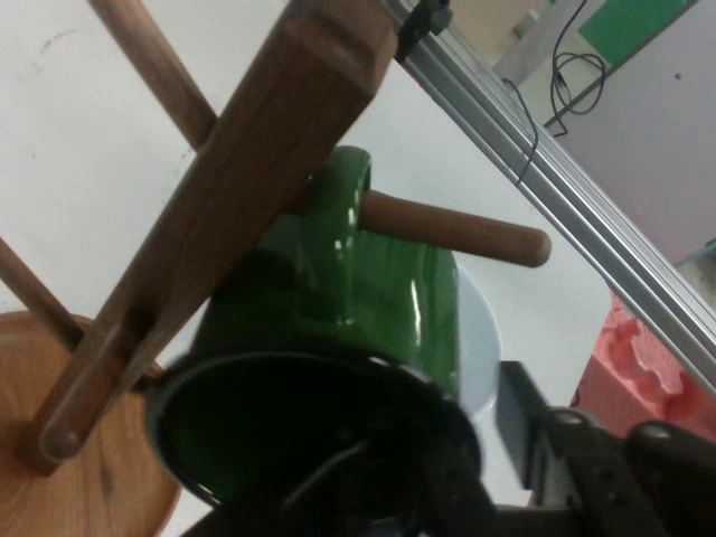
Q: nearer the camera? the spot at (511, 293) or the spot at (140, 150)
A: Between the spot at (511, 293) and the spot at (140, 150), the one closer to the camera is the spot at (140, 150).
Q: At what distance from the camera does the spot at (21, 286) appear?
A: From the viewpoint of this photo, the spot at (21, 286) is 234 mm away.
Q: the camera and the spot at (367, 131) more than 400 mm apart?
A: yes
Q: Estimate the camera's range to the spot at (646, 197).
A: The z-distance from the camera to the spot at (646, 197) is 1024 mm.
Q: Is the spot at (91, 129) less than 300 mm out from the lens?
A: no
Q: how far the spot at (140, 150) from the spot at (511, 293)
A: The spot at (140, 150) and the spot at (511, 293) sit about 351 mm from each other.
